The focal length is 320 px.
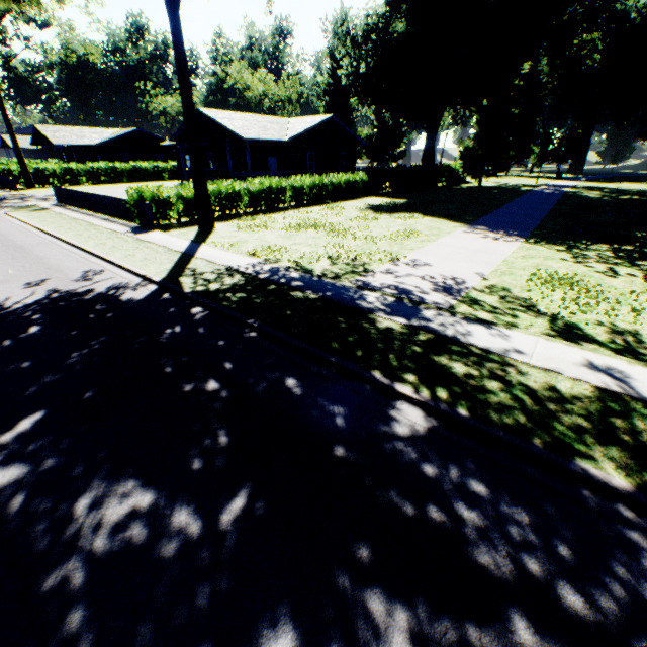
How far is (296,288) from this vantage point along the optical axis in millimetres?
8898

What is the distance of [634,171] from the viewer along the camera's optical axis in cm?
7944

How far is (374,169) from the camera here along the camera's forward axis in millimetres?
30234

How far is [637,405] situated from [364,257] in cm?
869

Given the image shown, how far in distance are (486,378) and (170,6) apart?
1783cm

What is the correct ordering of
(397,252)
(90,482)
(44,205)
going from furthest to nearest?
1. (44,205)
2. (397,252)
3. (90,482)

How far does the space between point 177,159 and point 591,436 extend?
47.6 m

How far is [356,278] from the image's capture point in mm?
9914

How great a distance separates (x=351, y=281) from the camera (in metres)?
9.67

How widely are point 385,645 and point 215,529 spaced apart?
179 centimetres

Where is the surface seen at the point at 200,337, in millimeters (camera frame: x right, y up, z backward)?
(-2557, -284, -6734)

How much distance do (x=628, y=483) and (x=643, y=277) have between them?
9.75m

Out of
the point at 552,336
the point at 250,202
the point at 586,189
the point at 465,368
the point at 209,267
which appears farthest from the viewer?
the point at 586,189

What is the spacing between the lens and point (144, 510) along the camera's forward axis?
3439 millimetres

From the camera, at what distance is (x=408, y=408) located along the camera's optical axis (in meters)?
4.85

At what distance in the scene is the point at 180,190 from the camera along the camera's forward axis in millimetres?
17266

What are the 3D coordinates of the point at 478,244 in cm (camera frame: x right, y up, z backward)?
(661, 338, -1379)

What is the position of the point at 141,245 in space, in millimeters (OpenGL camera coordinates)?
(-7390, 3173, -13102)

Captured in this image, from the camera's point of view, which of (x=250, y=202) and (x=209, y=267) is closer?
(x=209, y=267)

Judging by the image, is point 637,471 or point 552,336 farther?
point 552,336

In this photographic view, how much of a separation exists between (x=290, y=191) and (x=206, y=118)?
11352 mm

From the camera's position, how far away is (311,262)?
11.2 m
